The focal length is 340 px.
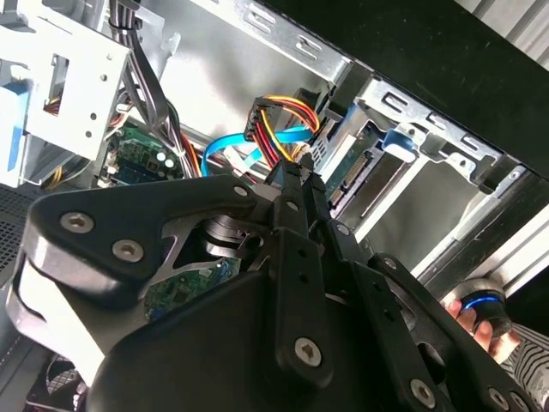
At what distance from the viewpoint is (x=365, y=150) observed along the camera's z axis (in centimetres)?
18.6

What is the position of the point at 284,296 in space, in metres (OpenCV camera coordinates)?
(0.002, 0.020, 0.074)

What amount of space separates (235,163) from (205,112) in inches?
3.01

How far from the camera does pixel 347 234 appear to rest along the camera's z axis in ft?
0.416

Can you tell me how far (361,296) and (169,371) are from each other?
52 millimetres

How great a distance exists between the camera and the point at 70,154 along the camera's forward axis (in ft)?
0.728

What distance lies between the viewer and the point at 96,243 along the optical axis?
2.70 inches

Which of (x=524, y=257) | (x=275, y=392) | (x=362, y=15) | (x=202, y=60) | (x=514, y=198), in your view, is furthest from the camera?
(x=524, y=257)

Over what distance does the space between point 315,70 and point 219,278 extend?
1.035ft

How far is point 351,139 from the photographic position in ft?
0.606

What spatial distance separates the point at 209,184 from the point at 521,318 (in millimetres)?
849

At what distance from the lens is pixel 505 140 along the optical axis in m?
0.157

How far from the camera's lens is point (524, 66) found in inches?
5.52

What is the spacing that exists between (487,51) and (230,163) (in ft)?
0.649

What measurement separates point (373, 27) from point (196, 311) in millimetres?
124

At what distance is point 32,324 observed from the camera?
0.243 feet

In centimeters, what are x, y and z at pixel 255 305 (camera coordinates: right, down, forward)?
(-0.4, 2.3, 7.8)

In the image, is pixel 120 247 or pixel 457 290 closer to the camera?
pixel 120 247

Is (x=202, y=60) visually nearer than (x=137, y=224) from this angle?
No

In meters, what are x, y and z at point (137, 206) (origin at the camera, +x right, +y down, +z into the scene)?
(-0.033, 0.000, 0.083)

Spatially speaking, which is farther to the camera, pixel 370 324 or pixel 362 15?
pixel 362 15

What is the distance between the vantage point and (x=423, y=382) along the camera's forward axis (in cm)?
6.9

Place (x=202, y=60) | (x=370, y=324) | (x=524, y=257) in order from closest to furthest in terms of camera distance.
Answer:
(x=370, y=324), (x=202, y=60), (x=524, y=257)
